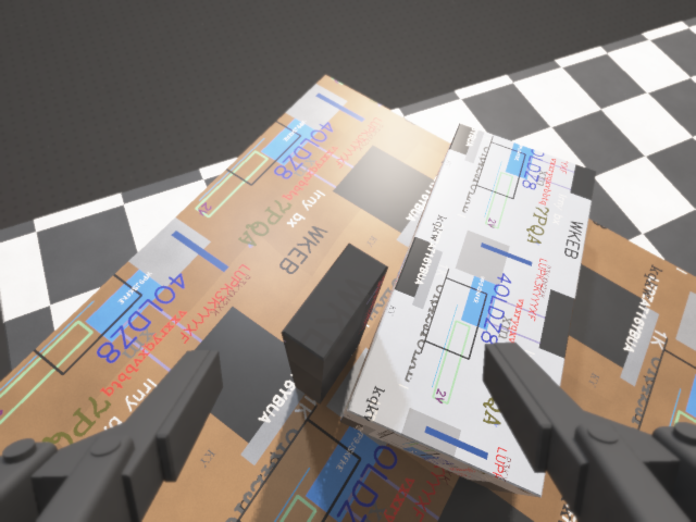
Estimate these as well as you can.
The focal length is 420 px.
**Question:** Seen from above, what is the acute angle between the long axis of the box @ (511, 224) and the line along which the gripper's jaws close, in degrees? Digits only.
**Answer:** 66

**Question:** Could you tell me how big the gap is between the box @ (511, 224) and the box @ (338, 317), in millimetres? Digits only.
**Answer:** 6

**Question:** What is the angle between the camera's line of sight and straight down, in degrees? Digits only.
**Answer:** 26

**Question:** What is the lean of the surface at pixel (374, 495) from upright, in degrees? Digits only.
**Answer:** 90

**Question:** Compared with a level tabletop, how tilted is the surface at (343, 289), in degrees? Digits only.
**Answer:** 0

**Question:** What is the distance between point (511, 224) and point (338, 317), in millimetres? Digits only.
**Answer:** 144

